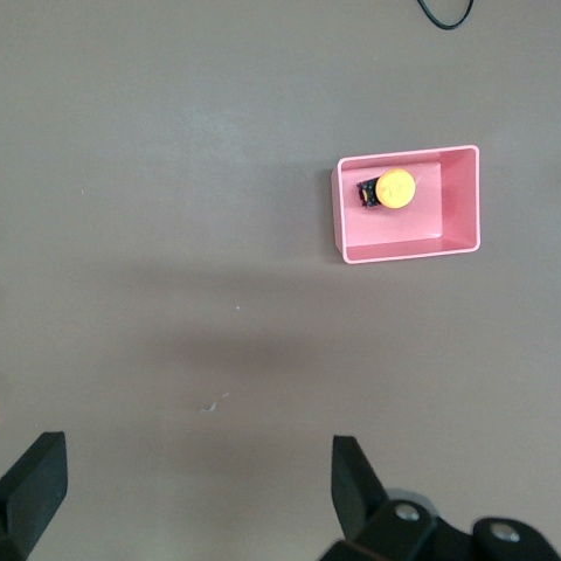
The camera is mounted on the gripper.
Q: Was the camera aimed too far left to have the yellow button at pixel [395, 186] centred?
A: yes
Q: If this picture were projected onto a screen, which side would the yellow button at pixel [395, 186] be on for the audience in front: right or left?
A: right
